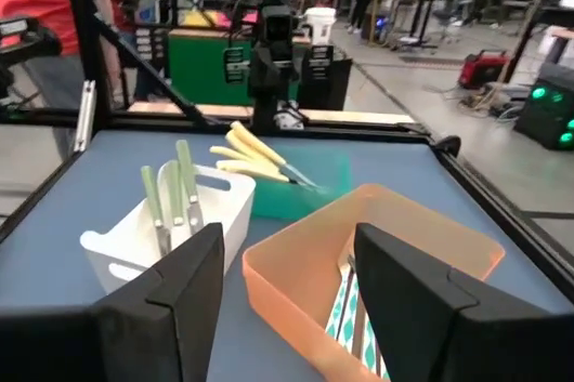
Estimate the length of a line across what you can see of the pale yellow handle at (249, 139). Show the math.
Real size ≈ 10.6 cm
Edge pixels: (231, 124), (281, 165)
Apparent size = √((281 − 231)² + (165 − 124)²) = 65 px
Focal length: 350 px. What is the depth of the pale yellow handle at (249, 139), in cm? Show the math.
Distance from the camera = focal length × real size ÷ apparent size = 350 × 10.6 ÷ 65 = 57.1 cm
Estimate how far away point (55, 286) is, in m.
0.40
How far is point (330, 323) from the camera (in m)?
0.37
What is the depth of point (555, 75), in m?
2.95
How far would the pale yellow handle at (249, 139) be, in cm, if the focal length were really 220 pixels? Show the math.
Distance from the camera = focal length × real size ÷ apparent size = 220 × 10.6 ÷ 65 = 35.9 cm
